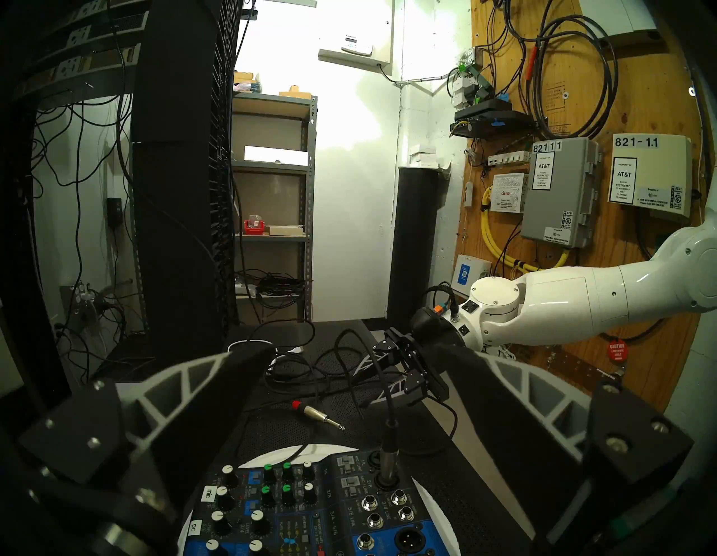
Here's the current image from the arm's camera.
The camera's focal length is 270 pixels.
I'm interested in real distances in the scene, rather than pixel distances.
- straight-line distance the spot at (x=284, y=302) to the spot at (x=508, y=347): 120.7cm
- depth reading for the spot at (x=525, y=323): 38.0cm
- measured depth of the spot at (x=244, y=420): 35.4cm
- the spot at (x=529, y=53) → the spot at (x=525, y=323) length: 131.4cm
